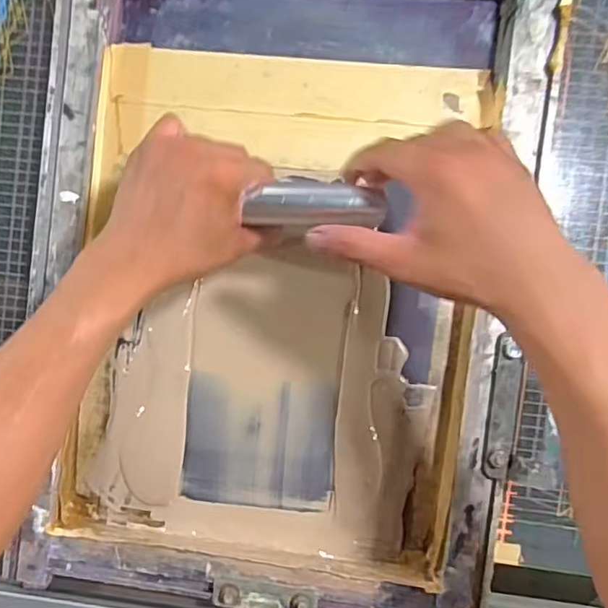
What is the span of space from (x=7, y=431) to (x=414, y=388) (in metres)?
0.324

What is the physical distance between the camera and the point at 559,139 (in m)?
0.508

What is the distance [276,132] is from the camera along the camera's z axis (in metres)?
0.491

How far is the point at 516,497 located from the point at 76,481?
0.377 metres

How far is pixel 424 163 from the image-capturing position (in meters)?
0.328

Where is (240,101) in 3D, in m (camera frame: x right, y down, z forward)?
(-0.057, -0.170, 0.492)

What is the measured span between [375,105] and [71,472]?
40.6 cm

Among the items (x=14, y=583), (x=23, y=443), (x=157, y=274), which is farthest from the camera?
(x=14, y=583)

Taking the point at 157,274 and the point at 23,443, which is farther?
the point at 157,274

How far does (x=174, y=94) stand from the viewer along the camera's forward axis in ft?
1.606

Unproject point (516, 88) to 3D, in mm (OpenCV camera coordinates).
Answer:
(159, -163, 474)

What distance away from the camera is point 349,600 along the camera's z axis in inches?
18.04

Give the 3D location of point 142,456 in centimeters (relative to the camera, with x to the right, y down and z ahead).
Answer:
(-14.2, 13.4, 47.7)

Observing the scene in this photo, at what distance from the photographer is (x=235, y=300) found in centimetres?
47.8

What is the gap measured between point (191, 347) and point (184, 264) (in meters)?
0.151

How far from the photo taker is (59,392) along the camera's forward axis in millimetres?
302

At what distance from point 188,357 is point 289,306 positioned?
3.78 inches

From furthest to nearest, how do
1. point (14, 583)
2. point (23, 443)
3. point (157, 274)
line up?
point (14, 583) > point (157, 274) > point (23, 443)

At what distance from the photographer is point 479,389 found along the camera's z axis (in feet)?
1.532

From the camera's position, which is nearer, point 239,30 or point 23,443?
point 23,443

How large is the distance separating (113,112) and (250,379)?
0.845ft

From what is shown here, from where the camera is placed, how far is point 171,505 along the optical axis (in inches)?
18.79

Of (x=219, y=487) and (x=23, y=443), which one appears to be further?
(x=219, y=487)
